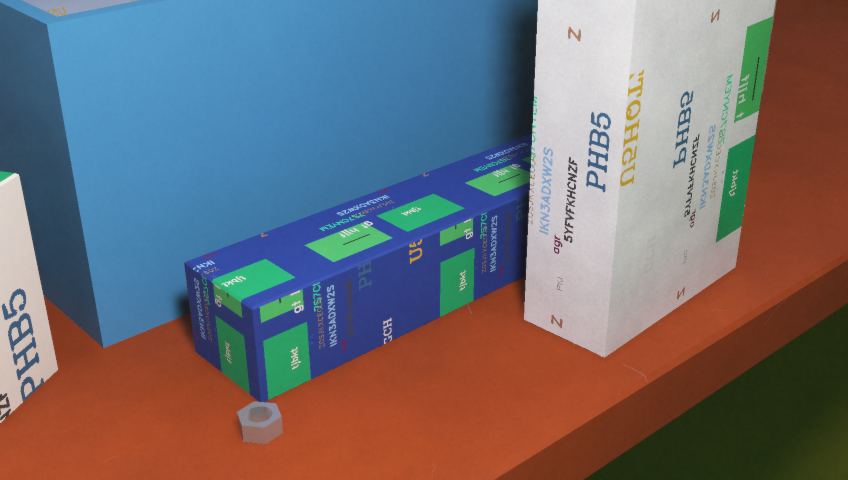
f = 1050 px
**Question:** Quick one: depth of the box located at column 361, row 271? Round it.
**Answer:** Measured from the camera, the box located at column 361, row 271 is 36cm away.

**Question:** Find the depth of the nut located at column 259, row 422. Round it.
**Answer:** Measured from the camera, the nut located at column 259, row 422 is 33cm away.

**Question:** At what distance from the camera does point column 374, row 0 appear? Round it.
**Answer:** Measured from the camera, point column 374, row 0 is 41cm away.

